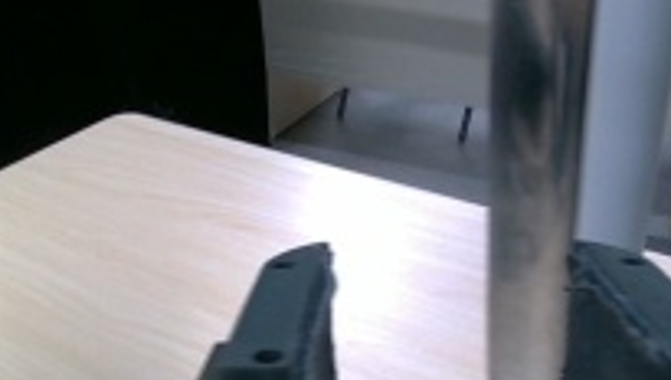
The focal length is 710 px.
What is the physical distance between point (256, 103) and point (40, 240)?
45.65 inches

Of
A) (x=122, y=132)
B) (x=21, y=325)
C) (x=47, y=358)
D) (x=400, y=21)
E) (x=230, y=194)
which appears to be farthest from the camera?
(x=400, y=21)

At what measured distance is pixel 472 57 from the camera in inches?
68.41

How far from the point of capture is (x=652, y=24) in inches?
5.62

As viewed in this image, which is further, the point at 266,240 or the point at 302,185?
the point at 302,185

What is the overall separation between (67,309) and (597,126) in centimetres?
42.0

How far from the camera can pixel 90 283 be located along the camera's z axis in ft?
1.680

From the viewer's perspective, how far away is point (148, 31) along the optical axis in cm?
143.1

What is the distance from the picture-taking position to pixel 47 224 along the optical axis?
23.24 inches

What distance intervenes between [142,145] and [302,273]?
634 mm

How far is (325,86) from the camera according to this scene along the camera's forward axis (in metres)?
2.506

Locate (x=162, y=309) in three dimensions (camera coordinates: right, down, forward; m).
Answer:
(-0.115, 0.081, 0.479)

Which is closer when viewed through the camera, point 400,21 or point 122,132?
point 122,132

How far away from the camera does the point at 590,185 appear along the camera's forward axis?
16.5cm

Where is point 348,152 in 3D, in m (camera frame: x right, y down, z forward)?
(0.044, -0.110, 2.186)

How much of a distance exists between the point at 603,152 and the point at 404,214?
396 millimetres

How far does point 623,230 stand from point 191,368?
12.46 inches

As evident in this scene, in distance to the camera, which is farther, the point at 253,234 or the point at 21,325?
the point at 253,234

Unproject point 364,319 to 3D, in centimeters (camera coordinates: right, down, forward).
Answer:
(1.9, 8.3, 45.0)

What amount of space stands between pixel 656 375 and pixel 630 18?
0.095 metres

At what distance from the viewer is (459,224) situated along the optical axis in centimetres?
53.5

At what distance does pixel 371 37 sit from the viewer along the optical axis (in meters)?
1.859

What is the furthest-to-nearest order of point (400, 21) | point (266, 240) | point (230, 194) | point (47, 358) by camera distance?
point (400, 21), point (230, 194), point (266, 240), point (47, 358)
